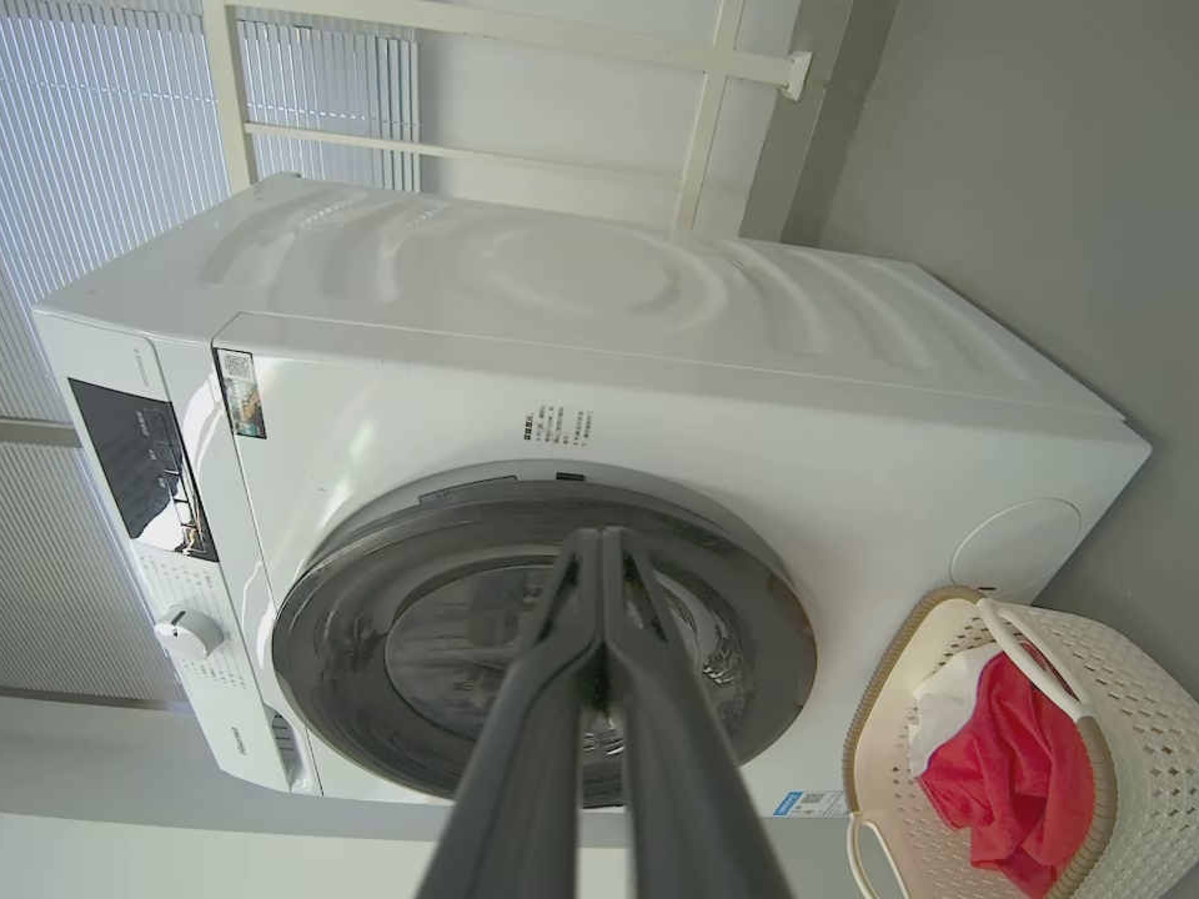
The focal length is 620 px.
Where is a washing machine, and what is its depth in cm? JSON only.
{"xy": [397, 382], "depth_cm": 43.3}
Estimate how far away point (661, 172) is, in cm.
127.5
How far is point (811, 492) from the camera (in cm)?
48.8
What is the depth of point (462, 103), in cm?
119.1
